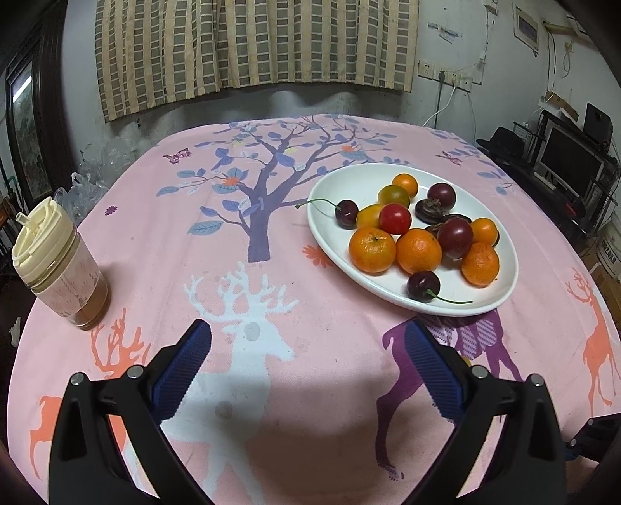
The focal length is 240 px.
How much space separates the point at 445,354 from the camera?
3.00 inches

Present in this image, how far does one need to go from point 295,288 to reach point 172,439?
16.4 centimetres

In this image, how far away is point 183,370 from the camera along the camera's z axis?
3.04 inches

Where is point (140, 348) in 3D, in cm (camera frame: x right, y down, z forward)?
(-14.2, 7.9, 15.6)

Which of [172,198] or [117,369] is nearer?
[117,369]

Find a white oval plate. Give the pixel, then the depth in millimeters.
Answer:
(500, 289), 176 millimeters

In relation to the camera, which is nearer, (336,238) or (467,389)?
(467,389)

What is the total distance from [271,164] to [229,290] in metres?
0.251

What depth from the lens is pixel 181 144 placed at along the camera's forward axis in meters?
0.462

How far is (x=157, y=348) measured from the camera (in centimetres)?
15.9

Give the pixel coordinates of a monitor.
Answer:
(571,159)

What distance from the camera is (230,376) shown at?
0.498ft

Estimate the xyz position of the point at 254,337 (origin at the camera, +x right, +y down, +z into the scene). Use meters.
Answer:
(-0.041, 0.064, 0.175)

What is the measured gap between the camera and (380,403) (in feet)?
0.455

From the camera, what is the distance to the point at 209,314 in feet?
0.614

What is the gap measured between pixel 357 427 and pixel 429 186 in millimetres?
322

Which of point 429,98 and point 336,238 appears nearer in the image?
point 336,238

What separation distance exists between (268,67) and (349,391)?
0.981 m

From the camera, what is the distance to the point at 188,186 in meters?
0.332
